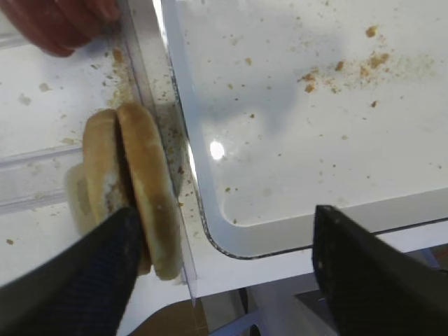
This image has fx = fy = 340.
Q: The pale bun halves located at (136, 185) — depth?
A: It's about 5.4 in away.
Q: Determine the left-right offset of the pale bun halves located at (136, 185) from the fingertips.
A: 1.4 in left to line up with the pale bun halves located at (136, 185).
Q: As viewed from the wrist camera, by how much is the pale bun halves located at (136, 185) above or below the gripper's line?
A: Move 0.3 in up.
